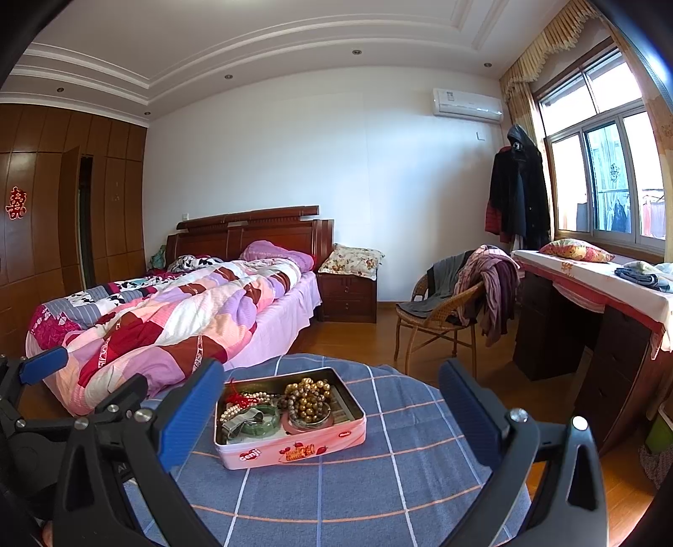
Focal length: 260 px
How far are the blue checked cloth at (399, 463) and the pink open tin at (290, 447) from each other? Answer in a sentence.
The segment joining the blue checked cloth at (399, 463) and the pink open tin at (290, 447) has a length of 13.7 centimetres.
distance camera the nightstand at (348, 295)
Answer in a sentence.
The nightstand at (348, 295) appears at a camera distance of 226.6 centimetres.
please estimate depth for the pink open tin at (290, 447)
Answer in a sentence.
Measured from the camera, the pink open tin at (290, 447) is 26.7 centimetres away.
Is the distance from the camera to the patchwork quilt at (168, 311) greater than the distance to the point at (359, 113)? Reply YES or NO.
NO
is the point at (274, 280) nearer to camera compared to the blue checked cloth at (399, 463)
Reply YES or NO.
NO
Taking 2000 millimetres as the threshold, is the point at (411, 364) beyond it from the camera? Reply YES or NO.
NO
